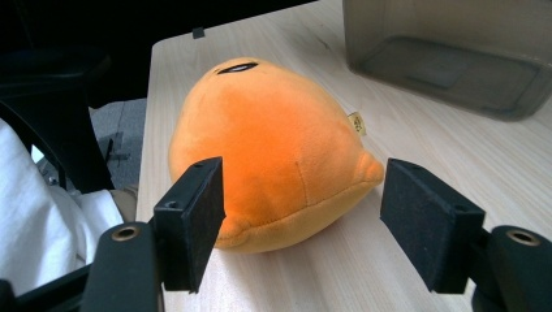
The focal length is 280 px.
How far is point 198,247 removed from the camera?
0.074 m

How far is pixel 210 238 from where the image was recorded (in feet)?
0.278

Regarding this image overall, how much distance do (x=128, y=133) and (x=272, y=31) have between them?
1.278 metres

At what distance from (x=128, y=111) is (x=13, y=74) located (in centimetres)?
140.2

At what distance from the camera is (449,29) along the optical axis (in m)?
0.353

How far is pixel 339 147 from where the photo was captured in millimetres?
158

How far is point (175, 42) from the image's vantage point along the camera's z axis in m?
0.508

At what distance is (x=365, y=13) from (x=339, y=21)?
0.145 meters

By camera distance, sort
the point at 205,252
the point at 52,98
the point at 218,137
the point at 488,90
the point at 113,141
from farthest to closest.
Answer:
1. the point at 113,141
2. the point at 52,98
3. the point at 488,90
4. the point at 218,137
5. the point at 205,252

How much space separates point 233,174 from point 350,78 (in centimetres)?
25.2

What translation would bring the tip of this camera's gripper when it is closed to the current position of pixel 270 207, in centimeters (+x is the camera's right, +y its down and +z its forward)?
(-1.2, 2.0, 3.3)

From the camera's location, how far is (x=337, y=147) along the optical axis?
0.158 m

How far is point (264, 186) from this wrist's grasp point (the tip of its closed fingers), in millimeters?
36

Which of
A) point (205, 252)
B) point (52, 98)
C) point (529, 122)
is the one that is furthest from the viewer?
point (52, 98)

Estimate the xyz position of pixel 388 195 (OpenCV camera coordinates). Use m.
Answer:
(0.040, 0.014, 0.099)

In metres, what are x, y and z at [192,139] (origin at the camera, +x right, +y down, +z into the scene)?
(-0.048, -0.009, 0.161)

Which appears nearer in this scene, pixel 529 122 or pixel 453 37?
pixel 529 122

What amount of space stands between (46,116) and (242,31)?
33.1cm

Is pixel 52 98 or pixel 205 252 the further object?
pixel 52 98

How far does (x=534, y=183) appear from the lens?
0.211 metres

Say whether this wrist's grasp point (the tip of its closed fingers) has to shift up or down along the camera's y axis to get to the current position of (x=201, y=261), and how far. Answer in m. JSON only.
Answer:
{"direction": "down", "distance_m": 0.022}

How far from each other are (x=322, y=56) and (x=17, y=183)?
37.5 cm

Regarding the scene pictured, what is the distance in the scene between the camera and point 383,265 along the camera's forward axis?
0.185m

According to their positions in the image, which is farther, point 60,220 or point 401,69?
point 401,69

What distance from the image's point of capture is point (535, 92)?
27.4cm

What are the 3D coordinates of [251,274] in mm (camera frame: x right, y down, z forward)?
(-16, 82, 194)

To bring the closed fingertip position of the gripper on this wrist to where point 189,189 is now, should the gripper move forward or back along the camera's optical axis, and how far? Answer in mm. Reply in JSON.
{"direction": "back", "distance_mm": 35}
